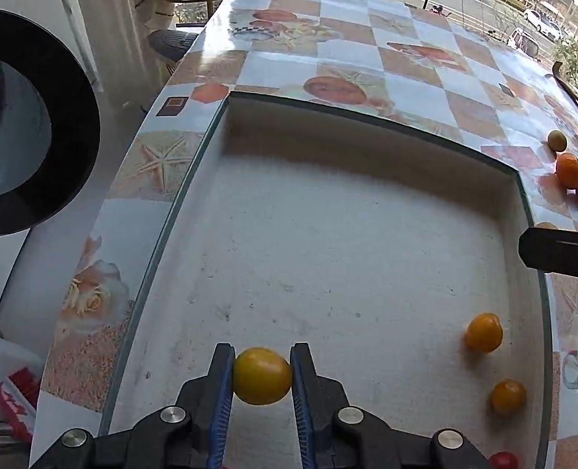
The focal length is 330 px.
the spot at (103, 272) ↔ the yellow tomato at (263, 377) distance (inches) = 5
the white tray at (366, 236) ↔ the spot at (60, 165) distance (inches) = 21
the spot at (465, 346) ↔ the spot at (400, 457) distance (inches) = 5
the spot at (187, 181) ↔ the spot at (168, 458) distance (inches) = 5
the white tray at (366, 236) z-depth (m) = 0.19
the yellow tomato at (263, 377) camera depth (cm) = 10
